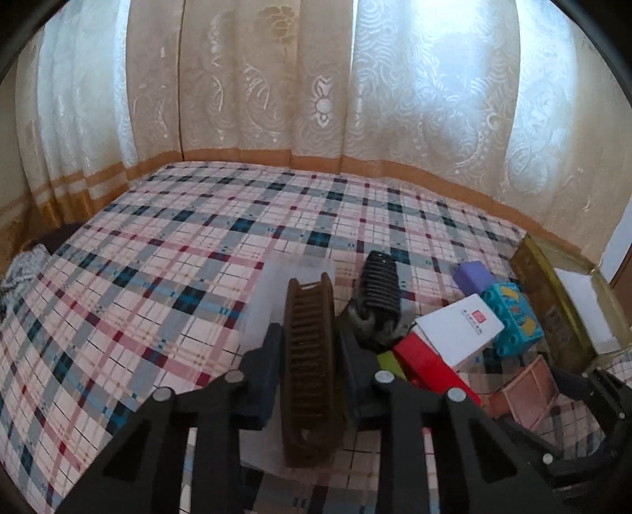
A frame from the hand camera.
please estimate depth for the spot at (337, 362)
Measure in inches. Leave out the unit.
3.9
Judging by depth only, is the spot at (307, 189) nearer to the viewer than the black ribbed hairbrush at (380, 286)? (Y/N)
N
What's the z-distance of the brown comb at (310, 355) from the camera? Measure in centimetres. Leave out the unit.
10.2
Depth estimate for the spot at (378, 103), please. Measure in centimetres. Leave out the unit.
28.2
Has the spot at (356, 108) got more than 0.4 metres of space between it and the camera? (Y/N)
N
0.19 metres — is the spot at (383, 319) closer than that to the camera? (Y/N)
Y
